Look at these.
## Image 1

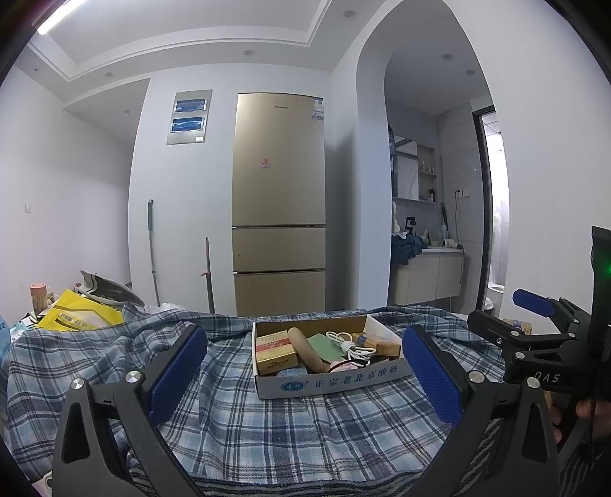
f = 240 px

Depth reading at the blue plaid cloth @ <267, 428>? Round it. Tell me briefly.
Depth: 0.2 meters.
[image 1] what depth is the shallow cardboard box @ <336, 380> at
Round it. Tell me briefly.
Roughly 0.3 meters from the viewpoint.
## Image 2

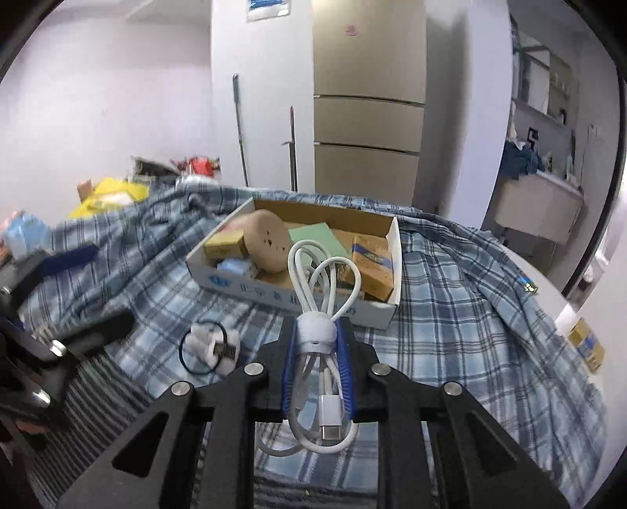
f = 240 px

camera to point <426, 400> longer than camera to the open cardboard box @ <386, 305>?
No.
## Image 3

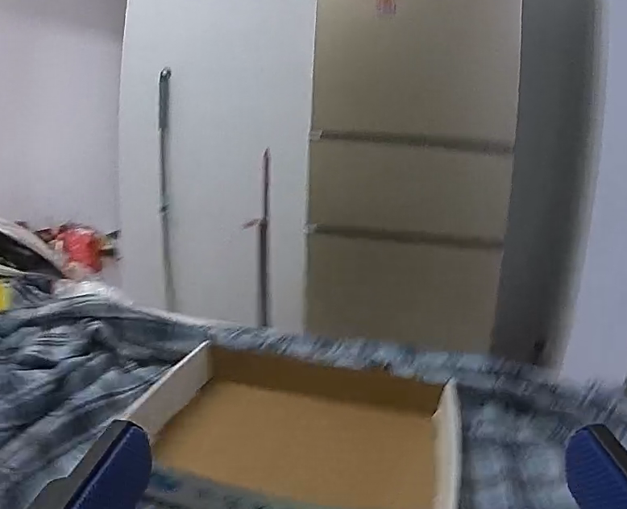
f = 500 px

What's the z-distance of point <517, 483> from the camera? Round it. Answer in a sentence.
It's about 0.3 meters away.
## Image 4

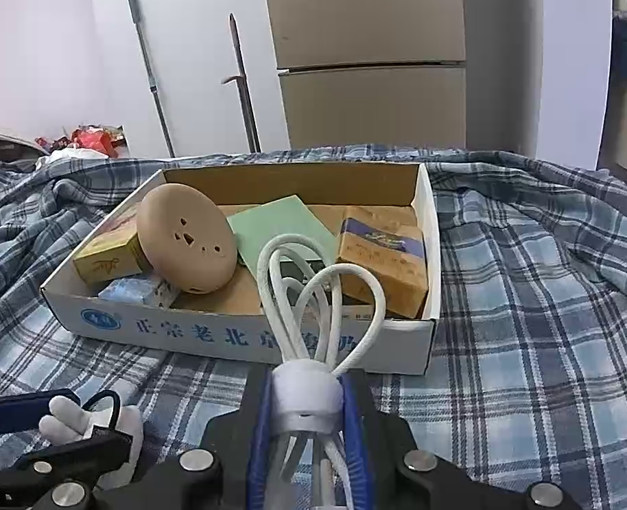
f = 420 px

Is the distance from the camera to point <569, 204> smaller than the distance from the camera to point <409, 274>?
No.
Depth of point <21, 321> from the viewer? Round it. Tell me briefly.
Close to 0.3 meters.
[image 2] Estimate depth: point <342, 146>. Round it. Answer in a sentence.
It's roughly 1.1 meters from the lens.
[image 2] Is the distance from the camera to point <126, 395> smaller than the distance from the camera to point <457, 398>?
No.
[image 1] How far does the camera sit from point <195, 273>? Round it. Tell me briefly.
Around 1.6 meters.
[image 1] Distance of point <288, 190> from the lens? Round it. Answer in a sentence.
I'd say 1.2 meters.
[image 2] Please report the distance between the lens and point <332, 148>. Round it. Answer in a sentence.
That's 1.1 meters.
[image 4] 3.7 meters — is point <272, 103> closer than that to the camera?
Yes.
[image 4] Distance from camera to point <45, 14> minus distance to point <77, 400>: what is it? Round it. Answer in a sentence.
That's about 2.2 meters.
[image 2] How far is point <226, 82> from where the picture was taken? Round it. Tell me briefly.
Around 1.4 meters.
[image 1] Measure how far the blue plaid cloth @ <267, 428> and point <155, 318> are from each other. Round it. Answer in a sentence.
I'd say 0.3 meters.
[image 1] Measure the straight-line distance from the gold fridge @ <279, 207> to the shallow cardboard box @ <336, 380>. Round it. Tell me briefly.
Roughly 1.1 meters in a straight line.
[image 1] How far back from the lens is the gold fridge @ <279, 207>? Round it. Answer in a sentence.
It's 1.2 meters away.
